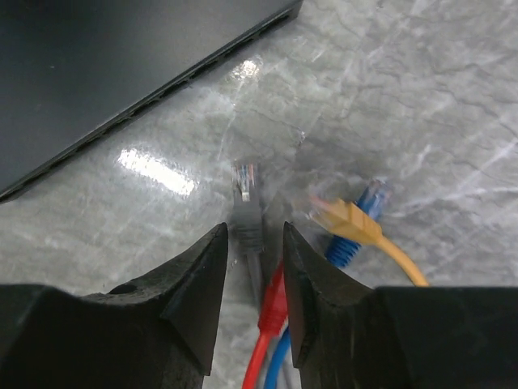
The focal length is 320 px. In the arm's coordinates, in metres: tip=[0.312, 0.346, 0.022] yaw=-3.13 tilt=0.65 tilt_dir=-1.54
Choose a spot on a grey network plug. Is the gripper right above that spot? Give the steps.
Grey network plug: pixel (247, 207)
Spot straight below the gripper: (253, 231)
Gap right in the image ≈ -0.003 m
Gap up in the image ≈ 0.011 m
Image right, in the arm's axes = (cos(yaw), sin(yaw)) = (cos(-3.13), sin(-3.13)) = (-1.000, -0.012)
Image up, in the arm's axes = (-sin(yaw), cos(yaw)) = (0.012, -1.000)
Move = gap right × image right + gap up × image up = -0.003 × (-1.000, -0.012) + 0.011 × (0.012, -1.000) = (0.003, -0.011) m
Target = tip + move = (0.312, 0.346) + (0.003, -0.011) = (0.315, 0.335) m
Length of the move = √(0.003² + (-0.011)²) = 0.011 m
Lined up (within 0.02 m)? 0.011 < 0.02, so yes
